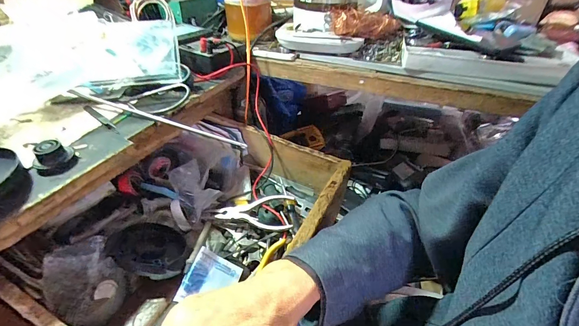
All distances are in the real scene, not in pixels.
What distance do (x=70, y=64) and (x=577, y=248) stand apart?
57.6 cm

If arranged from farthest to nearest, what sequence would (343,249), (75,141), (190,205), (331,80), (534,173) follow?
1. (331,80)
2. (190,205)
3. (75,141)
4. (343,249)
5. (534,173)

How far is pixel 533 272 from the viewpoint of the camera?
0.188m

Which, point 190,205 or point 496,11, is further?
point 496,11

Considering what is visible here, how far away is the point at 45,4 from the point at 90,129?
1.082ft

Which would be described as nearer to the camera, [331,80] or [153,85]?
[153,85]

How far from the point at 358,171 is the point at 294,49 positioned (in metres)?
0.368

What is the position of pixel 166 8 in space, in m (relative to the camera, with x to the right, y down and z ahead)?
(-0.257, -0.325, 0.642)

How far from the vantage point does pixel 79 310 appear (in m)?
0.357

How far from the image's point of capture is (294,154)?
0.544 meters

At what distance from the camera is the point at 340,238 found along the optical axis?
31.9 centimetres

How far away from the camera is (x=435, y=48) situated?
1.677ft

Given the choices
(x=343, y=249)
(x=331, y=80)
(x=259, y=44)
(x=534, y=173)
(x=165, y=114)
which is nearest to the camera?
(x=534, y=173)

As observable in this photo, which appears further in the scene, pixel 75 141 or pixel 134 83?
pixel 134 83

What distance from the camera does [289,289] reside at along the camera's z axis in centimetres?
26.0

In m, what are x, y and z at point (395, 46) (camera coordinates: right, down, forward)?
(0.197, -0.216, 0.569)

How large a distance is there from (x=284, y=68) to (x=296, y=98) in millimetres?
386

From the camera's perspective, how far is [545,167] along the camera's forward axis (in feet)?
0.699

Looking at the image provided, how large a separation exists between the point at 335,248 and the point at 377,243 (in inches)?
1.97

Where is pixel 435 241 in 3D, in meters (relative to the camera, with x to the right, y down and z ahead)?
(0.153, 0.082, 0.321)

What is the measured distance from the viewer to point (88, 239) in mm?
397

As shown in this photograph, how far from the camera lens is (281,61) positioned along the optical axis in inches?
23.15

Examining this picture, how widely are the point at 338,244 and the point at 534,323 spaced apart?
6.38 inches
